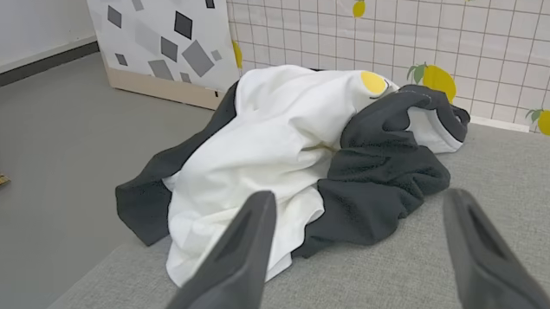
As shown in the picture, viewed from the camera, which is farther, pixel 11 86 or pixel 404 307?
pixel 11 86

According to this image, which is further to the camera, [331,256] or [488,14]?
[488,14]

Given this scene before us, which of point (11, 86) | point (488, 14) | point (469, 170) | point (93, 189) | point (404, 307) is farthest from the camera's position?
point (11, 86)

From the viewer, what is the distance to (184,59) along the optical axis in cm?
130.2

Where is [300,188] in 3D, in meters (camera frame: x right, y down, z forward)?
(0.018, 0.024, 0.302)

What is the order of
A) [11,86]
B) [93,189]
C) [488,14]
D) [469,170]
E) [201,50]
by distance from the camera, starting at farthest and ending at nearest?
[11,86]
[201,50]
[93,189]
[488,14]
[469,170]

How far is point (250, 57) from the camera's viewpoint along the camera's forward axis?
1.178m

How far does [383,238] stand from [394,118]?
91mm

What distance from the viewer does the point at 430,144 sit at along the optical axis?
0.392 m

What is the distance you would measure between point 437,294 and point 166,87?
1264mm

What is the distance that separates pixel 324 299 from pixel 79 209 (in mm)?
870

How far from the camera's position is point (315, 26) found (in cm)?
103.2

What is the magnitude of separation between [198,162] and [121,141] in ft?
3.324

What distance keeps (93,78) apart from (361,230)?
156.4 cm

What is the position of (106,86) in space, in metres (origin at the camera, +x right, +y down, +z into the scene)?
(-0.578, -0.237, 1.593)

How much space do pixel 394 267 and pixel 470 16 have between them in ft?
2.392

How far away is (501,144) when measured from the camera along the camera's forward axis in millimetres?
410

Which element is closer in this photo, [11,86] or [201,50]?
[201,50]

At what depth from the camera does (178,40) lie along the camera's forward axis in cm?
127.7

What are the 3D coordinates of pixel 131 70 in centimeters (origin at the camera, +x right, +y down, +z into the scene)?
(-44.9, -26.6, 144.7)

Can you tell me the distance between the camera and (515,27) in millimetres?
791

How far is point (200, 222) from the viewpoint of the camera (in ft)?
0.991

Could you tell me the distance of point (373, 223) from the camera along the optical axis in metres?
0.300
